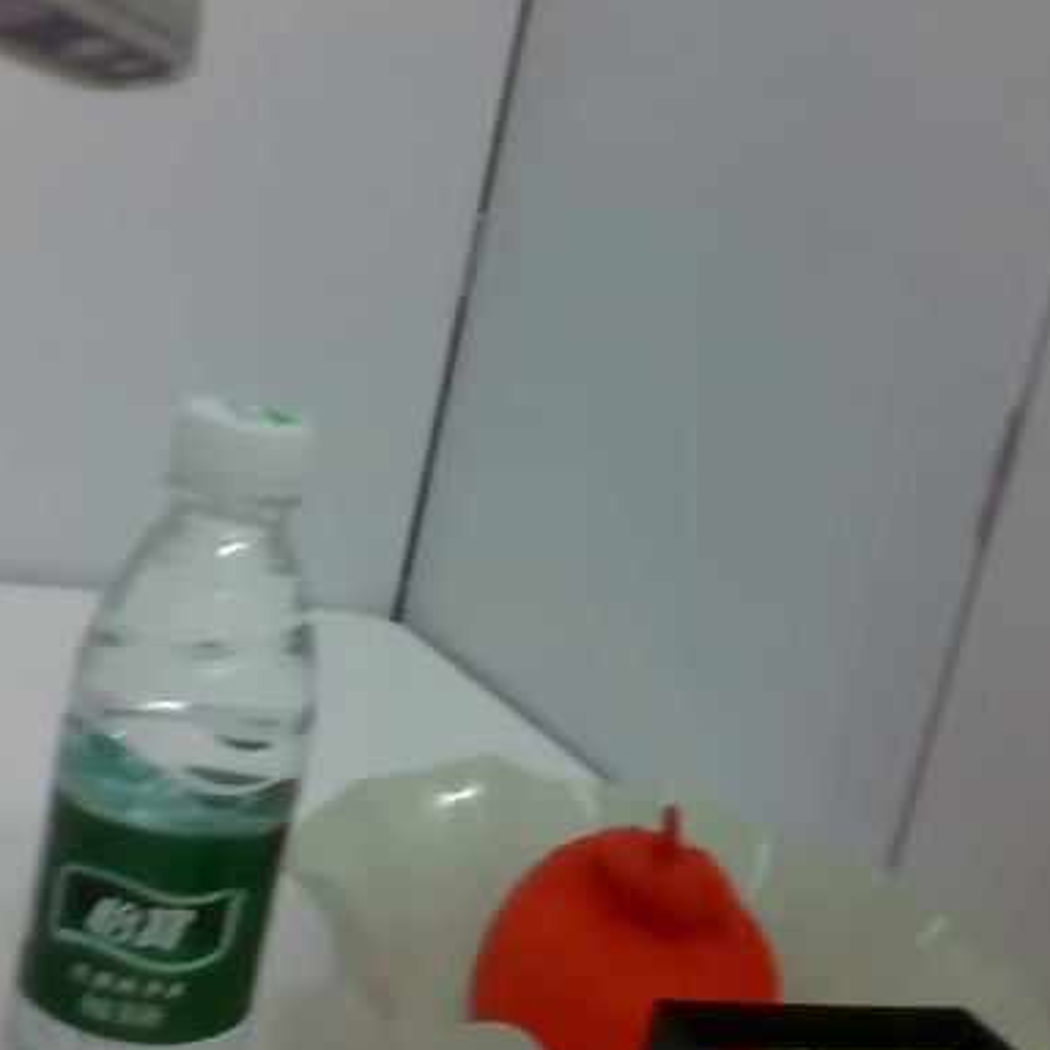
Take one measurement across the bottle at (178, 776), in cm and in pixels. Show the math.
True size ≈ 5.7 cm
Opposite edges: (58, 753), (295, 799)
Size in pixels = sqrt((295 - 58)^2 + (799 - 753)^2) = 241 px
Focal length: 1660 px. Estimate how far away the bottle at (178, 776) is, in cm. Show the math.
Distance from the camera = focal length * true size / size in pixels = 1660 * 5.7 / 241 = 39.3 cm
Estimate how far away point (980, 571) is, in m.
0.571
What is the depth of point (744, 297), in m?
0.695
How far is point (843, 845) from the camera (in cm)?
61.5
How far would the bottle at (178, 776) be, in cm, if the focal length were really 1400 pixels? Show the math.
Distance from the camera = focal length * true size / size in pixels = 1400 * 5.7 / 241 = 33.1 cm
